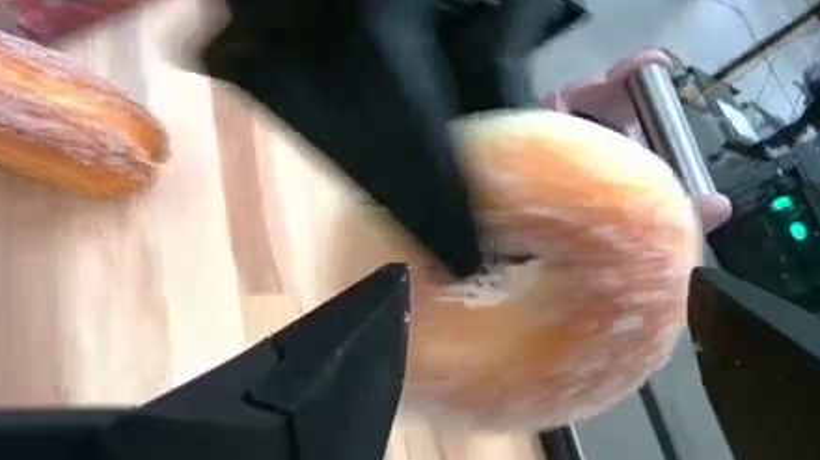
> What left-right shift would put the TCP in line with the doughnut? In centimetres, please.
Right 0.8 centimetres
